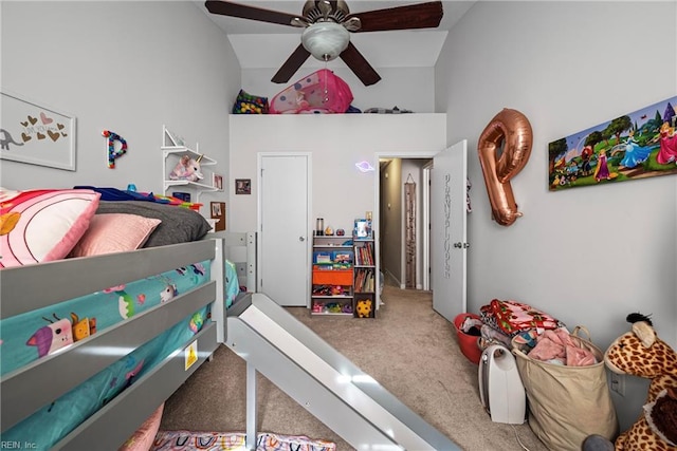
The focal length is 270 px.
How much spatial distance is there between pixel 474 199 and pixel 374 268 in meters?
1.33

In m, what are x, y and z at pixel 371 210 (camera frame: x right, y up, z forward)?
(0.42, 0.19, 3.48)

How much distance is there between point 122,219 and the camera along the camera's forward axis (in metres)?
0.78

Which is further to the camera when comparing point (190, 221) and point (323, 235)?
point (323, 235)

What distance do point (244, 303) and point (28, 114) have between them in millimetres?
1321

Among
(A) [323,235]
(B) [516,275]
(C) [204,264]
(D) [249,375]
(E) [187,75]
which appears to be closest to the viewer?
(C) [204,264]

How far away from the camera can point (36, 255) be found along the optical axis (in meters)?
0.57

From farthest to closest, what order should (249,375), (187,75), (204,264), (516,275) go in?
(187,75)
(516,275)
(249,375)
(204,264)

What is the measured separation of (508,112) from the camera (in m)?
2.05

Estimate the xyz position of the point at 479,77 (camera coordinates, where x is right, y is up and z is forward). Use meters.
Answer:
(1.32, 1.39, 2.57)

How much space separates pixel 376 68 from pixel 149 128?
9.60 ft

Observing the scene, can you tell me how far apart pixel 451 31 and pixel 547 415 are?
365 cm

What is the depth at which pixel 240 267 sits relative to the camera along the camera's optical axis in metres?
1.90

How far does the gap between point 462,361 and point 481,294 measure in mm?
687

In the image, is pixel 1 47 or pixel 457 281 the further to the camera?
pixel 457 281

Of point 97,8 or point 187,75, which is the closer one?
point 97,8

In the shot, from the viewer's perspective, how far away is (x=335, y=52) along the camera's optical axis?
6.23 feet

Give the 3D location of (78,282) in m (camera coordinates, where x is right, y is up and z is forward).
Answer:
(-0.47, -0.10, 0.49)

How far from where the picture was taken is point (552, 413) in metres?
1.30

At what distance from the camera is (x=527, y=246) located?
199cm

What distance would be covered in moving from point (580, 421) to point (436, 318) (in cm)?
182

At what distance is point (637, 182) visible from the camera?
127 centimetres

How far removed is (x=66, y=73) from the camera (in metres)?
1.43
